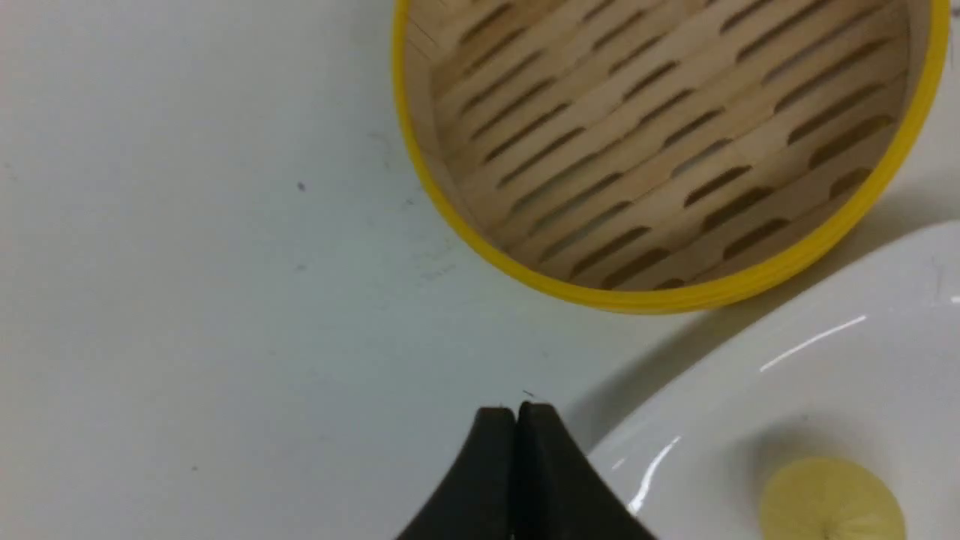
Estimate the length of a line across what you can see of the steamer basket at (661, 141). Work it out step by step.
Actual size ≈ 19.4 cm
Opposite edges: (412, 156), (905, 156)
Size in pixels = 905 - 412 = 493 px
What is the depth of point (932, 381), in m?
0.288
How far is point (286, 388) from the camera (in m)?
0.409
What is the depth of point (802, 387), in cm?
30.4
